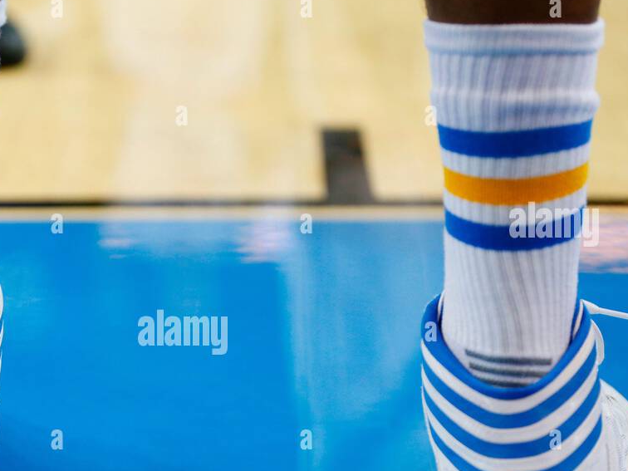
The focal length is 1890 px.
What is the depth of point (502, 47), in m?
0.893
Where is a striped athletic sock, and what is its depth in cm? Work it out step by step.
Pixel: (511, 186)
Opposite edges: (507, 384), (517, 24)
Span in the image = sqrt((517 - 507)^2 + (384 - 24)^2) = 360 px
Actual span ≈ 17.6 cm
Distance = focal length * actual span / span in the image = 1890 * 17.6 / 360 = 92.4 cm
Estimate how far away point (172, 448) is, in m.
1.122
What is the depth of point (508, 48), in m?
0.893
